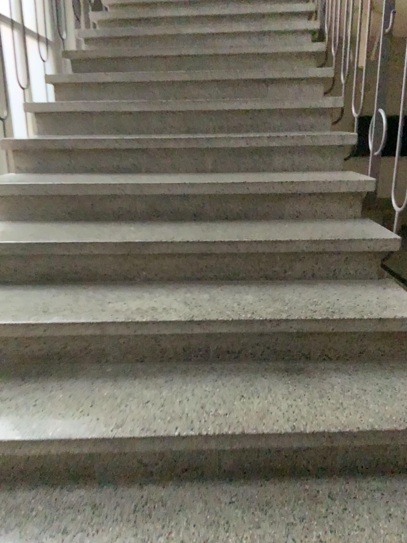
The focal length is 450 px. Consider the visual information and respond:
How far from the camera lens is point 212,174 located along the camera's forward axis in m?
1.93

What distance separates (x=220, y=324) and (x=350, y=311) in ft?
1.27

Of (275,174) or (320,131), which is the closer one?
(275,174)

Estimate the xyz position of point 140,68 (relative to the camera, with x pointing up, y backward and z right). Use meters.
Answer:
(1.18, -2.69, -0.37)

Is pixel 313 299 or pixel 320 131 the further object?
pixel 320 131

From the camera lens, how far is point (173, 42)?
9.38ft

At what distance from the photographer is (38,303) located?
1.42m

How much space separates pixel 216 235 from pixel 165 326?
0.43 metres

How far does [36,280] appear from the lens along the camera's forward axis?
5.38 ft

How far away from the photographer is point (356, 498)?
1.07 meters

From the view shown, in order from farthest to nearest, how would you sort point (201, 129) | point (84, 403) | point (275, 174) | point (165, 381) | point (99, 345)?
point (201, 129) → point (275, 174) → point (99, 345) → point (165, 381) → point (84, 403)

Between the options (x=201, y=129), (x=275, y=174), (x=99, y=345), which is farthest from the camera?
(x=201, y=129)

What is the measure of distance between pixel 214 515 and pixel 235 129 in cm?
178

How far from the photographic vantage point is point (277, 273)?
1611mm

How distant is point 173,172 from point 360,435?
1409 mm

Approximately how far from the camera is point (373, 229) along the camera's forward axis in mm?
1661

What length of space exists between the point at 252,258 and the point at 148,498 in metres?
0.83

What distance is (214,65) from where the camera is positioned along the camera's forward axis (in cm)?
265

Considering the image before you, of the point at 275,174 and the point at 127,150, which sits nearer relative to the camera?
the point at 275,174

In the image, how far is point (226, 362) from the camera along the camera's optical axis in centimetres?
138

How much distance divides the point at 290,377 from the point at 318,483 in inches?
11.2

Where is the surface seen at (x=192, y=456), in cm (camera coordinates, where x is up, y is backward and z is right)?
(-48, -114, -2)

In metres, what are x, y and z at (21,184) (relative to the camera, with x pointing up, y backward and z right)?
(0.34, -1.88, -0.76)
